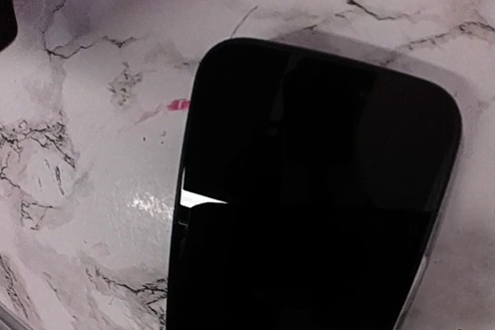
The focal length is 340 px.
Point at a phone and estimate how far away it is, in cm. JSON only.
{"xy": [317, 156], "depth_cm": 8.8}
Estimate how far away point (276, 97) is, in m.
0.086
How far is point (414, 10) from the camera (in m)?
0.096
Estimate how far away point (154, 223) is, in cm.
12.1
